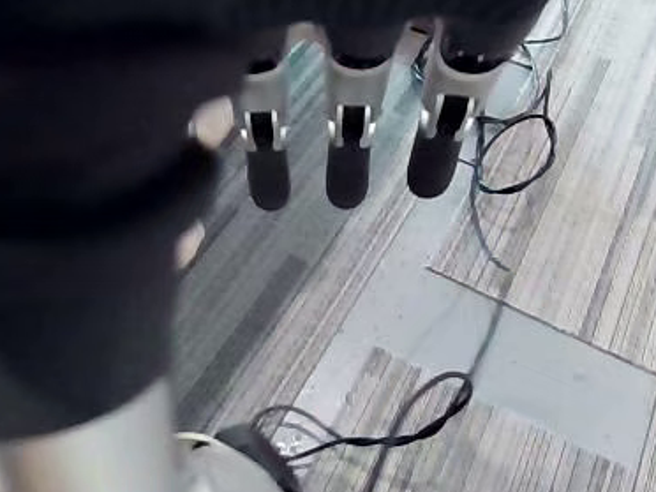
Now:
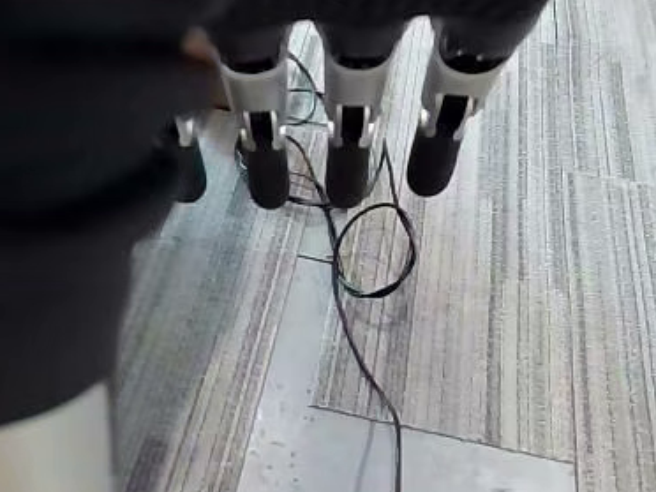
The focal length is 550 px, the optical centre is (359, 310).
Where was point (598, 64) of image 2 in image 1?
on the gripper
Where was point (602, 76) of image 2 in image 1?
on the gripper
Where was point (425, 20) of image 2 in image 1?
on the gripper
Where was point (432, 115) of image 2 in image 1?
on the gripper
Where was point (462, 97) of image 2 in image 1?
on the gripper
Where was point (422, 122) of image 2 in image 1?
on the gripper
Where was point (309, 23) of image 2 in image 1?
on the gripper
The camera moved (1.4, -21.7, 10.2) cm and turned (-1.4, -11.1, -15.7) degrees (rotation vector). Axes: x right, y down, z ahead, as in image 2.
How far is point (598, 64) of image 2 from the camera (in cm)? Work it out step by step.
In image 1: it moves with the camera, so can't triangulate
Depth ≈ 5.5 cm
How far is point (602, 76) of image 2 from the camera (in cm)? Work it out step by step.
In image 1: it moves with the camera, so can't triangulate
Depth ≈ 5.5 cm
